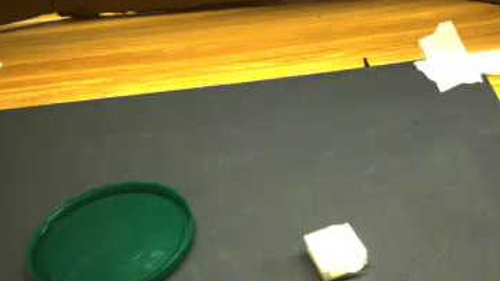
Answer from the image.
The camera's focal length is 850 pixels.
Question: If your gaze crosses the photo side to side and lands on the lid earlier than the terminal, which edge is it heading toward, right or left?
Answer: right

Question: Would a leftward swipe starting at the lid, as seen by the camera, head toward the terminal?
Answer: no

